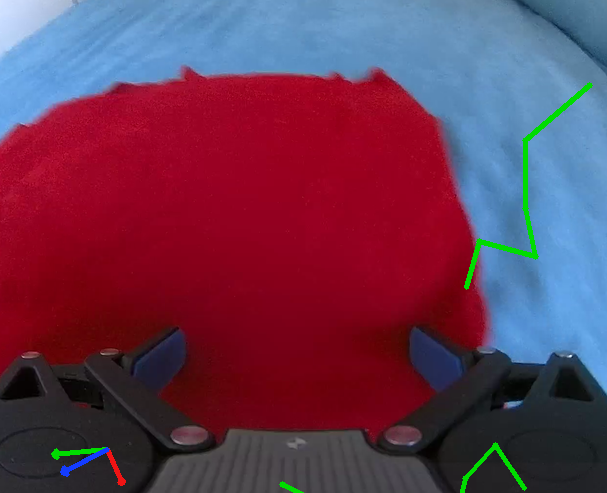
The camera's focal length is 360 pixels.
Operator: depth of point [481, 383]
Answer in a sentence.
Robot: The depth at point [481, 383] is 7.4 cm.
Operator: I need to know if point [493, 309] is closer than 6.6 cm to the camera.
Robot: no
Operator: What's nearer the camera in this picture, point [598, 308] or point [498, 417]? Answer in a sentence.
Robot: In this photo, of point [598, 308] and point [498, 417], the one closer to the camera is point [498, 417].
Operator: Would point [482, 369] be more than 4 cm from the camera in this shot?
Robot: yes
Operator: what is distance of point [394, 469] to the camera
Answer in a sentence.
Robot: Relative to the camera, point [394, 469] sits at a depth of 4.9 cm.
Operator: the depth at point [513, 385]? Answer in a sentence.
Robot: The depth at point [513, 385] is 7.8 cm.
